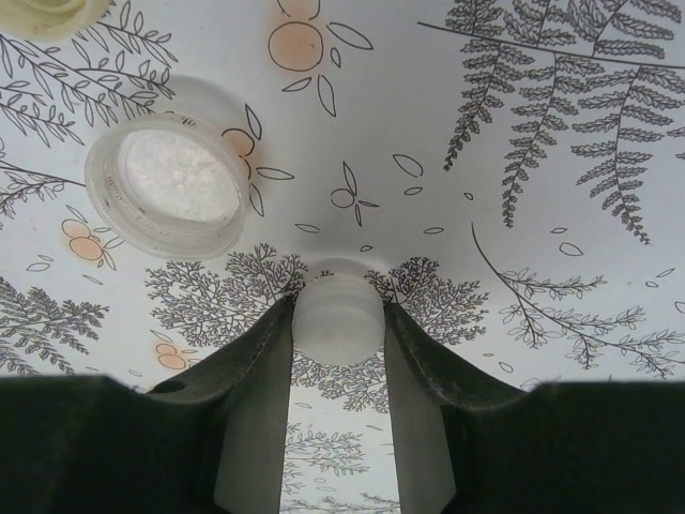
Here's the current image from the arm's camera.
Measured against the wider whitish cap near (172, 187), the small white bottle cap near (336, 311) falls to the right in the image.
The small white bottle cap near (336, 311) is the target; the vertical direction the wider whitish cap near (172, 187) needs to travel in the image is down.
